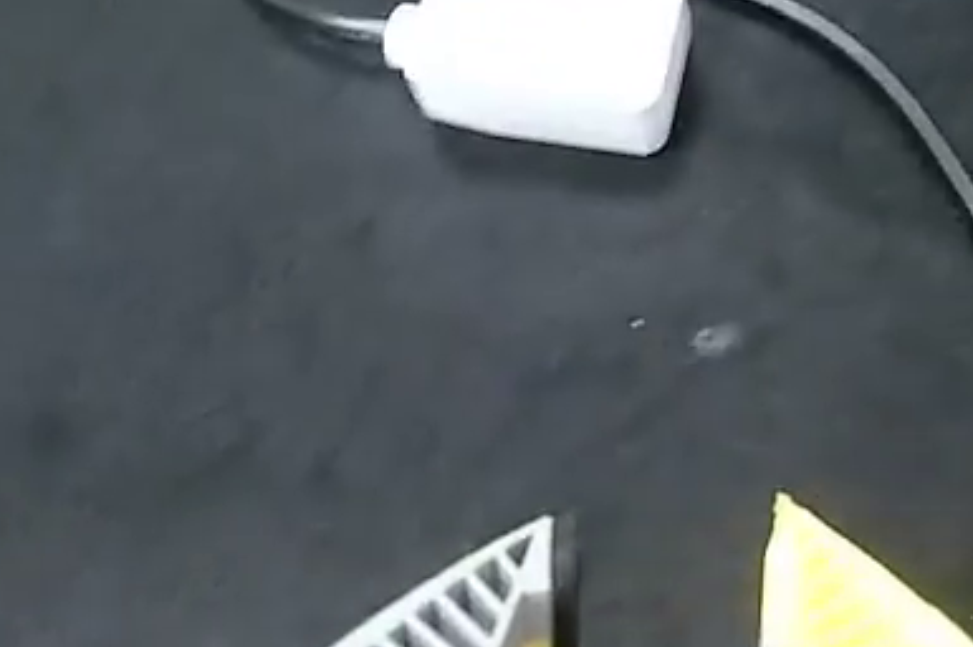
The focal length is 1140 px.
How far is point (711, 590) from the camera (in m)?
0.189
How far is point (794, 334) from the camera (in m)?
0.202
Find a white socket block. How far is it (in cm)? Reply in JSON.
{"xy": [531, 46], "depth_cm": 20.7}
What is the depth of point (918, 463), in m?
0.192
